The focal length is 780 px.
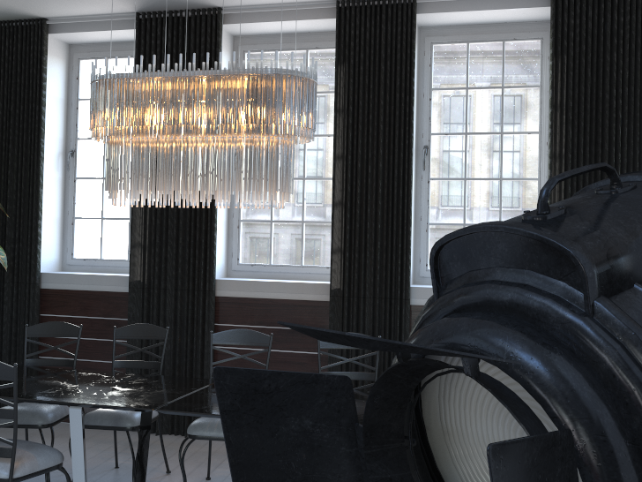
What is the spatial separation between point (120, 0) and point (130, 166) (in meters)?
2.34

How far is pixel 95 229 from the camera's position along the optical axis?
676cm

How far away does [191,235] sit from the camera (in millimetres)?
6027

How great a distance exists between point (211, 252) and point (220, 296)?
0.35 m

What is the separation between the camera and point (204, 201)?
4020mm

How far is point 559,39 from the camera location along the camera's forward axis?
5314 millimetres

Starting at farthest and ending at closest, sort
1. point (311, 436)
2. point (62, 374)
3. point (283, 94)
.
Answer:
point (62, 374)
point (283, 94)
point (311, 436)

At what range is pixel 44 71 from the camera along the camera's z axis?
6409 mm

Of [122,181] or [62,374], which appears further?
[62,374]

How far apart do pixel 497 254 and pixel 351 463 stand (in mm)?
216

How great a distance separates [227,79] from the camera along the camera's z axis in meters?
3.91

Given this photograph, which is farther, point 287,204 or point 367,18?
point 287,204

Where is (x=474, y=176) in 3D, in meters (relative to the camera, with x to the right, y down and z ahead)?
(1.17, -0.49, 5.91)

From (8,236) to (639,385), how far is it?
21.5 ft

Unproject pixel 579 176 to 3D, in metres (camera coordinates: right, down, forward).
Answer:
(1.76, -0.43, 5.30)

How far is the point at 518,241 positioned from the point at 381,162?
16.7 ft

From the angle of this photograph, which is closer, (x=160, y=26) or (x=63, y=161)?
(x=160, y=26)

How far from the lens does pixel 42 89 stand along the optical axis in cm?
640

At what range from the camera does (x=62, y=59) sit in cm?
674

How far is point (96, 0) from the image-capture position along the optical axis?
590 cm

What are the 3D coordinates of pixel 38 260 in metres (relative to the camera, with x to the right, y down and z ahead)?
(-2.31, 0.16, 6.41)

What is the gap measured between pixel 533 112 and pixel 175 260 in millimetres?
2942

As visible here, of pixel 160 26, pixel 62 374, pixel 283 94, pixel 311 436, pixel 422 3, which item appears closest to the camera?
pixel 311 436
